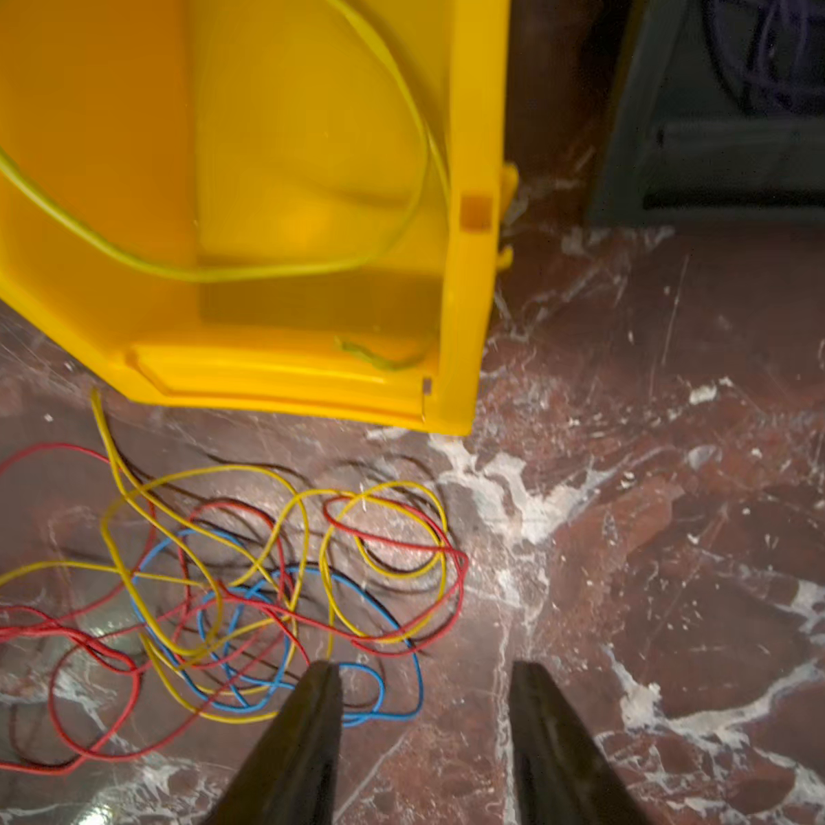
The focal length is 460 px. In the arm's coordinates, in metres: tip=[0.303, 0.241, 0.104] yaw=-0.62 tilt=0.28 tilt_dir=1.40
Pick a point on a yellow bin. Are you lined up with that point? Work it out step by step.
Yellow bin: at (234, 184)
Spot straight below the gripper: (455, 494)
Error right in the image ≈ -0.083 m
Error up in the image ≈ 0.110 m
Image right, in the arm's axes = (cos(yaw), sin(yaw)) = (cos(-0.62), sin(-0.62)) = (0.814, -0.581)
Image up, in the arm's axes = (-sin(yaw), cos(yaw)) = (0.581, 0.814)
Move = error right · image right + error up · image up = -0.083 · (0.814, -0.581) + 0.110 · (0.581, 0.814) = (-0.004, 0.138) m
New position = tip + move = (0.303, 0.241) + (-0.004, 0.138) = (0.299, 0.379) m
Length of the move = √((-0.004)² + 0.138²) = 0.138 m
Lined up (within 0.02 m)? 0.138 ≥ 0.02, so no
